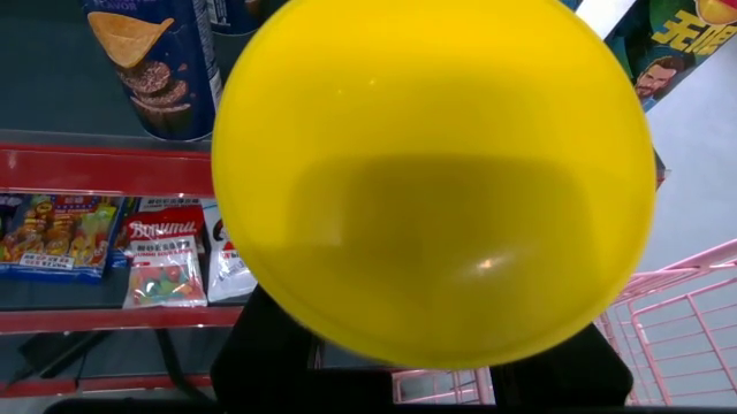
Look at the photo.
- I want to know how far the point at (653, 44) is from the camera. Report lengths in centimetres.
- roughly 27.6 cm
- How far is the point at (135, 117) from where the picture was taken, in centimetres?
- roughly 30.2 cm
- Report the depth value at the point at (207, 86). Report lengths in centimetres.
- roughly 26.4 cm
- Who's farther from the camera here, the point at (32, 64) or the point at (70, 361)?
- the point at (70, 361)
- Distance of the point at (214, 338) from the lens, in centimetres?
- roughly 99.5 cm
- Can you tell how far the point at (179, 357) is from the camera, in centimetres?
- roughly 96.1 cm
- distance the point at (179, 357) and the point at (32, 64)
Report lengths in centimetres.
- roughly 83.5 cm
